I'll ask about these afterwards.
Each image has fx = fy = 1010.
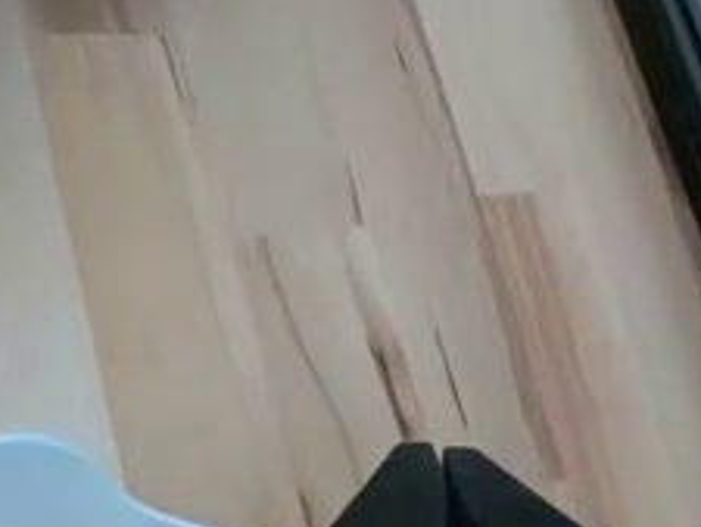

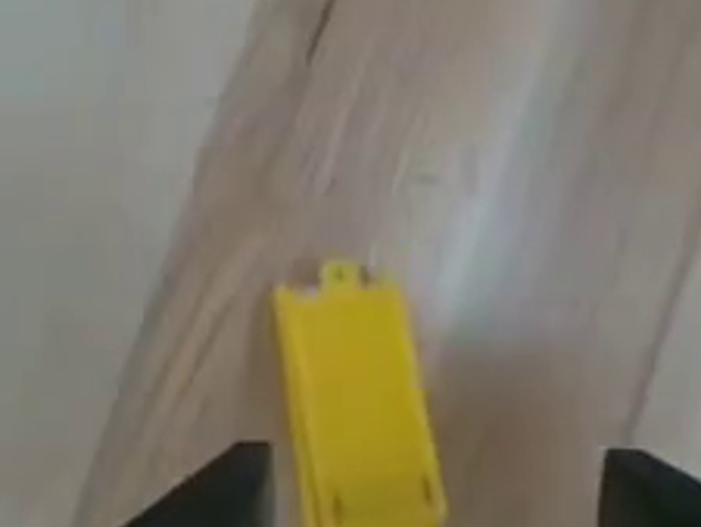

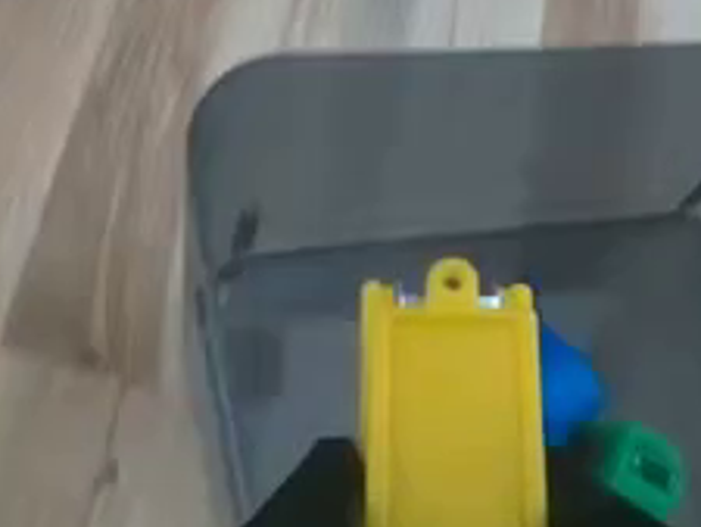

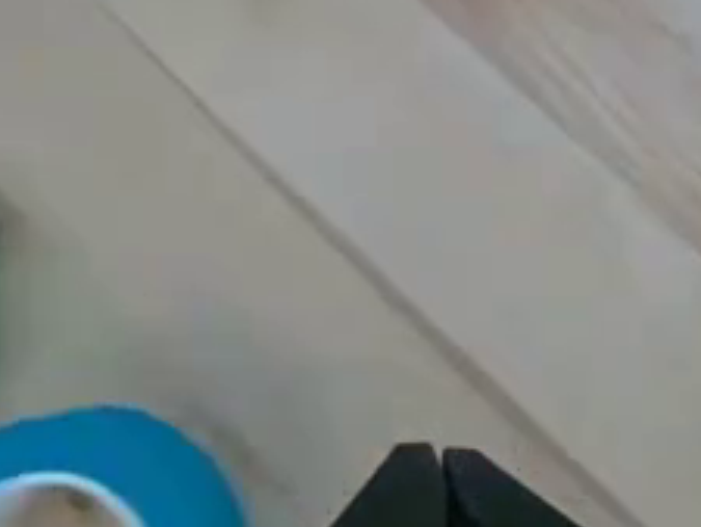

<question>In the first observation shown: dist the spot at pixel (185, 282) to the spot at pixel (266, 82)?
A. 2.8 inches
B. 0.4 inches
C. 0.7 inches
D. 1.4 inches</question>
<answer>A</answer>
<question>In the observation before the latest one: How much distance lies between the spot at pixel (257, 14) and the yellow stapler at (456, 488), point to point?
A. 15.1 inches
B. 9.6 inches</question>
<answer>B</answer>
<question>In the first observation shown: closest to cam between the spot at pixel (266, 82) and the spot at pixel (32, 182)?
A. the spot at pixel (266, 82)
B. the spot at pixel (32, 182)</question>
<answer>B</answer>
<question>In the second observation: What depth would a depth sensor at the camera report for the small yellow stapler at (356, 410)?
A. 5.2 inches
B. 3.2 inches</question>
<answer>A</answer>
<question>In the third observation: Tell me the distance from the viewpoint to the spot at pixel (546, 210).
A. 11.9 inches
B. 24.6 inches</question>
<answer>A</answer>
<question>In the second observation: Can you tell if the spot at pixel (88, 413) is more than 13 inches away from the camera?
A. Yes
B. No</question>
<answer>B</answer>
